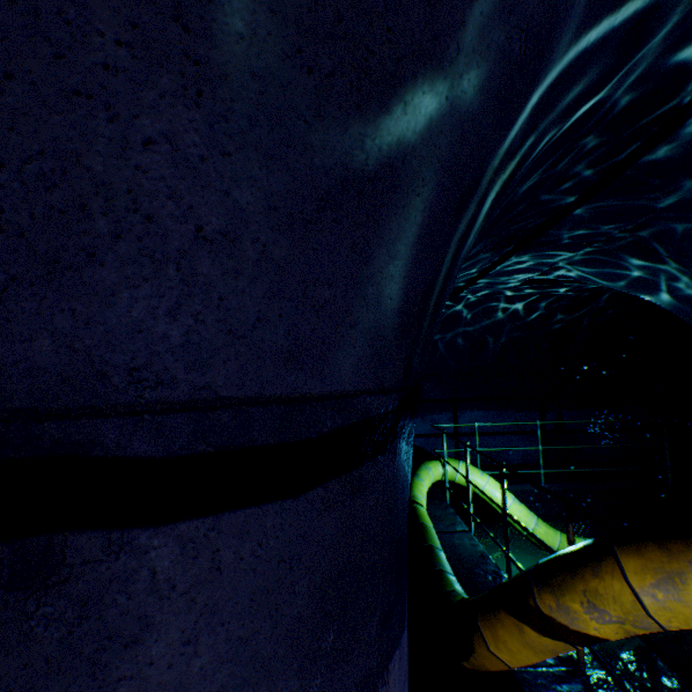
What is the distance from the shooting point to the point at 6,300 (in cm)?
53

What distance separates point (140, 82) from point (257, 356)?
18.5 inches

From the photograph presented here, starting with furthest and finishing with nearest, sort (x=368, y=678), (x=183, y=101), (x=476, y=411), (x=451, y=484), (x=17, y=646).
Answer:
1. (x=476, y=411)
2. (x=451, y=484)
3. (x=368, y=678)
4. (x=17, y=646)
5. (x=183, y=101)

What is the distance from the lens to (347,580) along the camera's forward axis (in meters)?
1.00

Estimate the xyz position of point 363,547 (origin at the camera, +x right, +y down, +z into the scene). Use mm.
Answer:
(50, 571, 1054)

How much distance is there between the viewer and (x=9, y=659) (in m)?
0.58

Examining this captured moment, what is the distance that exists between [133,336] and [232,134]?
14.5 inches

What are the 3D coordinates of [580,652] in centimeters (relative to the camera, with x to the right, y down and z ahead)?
(178, 233, 289)

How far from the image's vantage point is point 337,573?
97 centimetres

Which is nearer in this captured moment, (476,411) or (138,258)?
(138,258)

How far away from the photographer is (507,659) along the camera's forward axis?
2317 millimetres

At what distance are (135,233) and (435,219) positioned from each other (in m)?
0.75

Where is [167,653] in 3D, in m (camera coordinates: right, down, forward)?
(-0.33, 0.57, 0.69)

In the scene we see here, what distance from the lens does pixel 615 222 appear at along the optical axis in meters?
3.85

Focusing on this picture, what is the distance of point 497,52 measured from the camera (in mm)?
872

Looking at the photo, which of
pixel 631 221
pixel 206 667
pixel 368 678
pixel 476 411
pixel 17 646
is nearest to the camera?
pixel 17 646

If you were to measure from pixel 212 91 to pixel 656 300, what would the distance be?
639 centimetres

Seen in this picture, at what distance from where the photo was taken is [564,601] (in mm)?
2013

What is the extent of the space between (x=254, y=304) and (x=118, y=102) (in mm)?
360

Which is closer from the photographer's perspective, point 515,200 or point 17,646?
point 17,646

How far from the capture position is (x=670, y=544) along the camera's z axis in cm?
180

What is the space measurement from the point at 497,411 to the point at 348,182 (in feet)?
30.2
